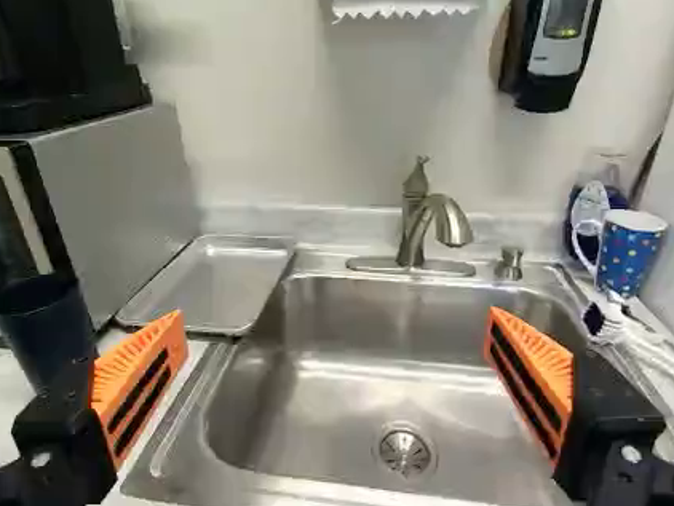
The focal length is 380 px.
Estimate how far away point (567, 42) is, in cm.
59.2
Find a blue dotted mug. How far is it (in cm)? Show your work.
Location: (631, 233)
Edge pixels: (598, 289), (640, 211)
Size in pixels = √((640 - 598)² + (289 - 211)²) = 89 px
Actual size ≈ 15.2 cm
Distance = focal length × actual size / size in pixels = 380 × 15.2 / 89 = 64.9 cm
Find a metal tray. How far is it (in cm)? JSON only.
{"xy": [224, 276], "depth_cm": 76.3}
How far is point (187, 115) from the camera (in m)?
0.826
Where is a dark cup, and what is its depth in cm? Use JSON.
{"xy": [42, 320], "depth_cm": 41.4}
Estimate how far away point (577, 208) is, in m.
0.734
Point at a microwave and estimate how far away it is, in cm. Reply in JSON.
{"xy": [88, 201], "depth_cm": 54.6}
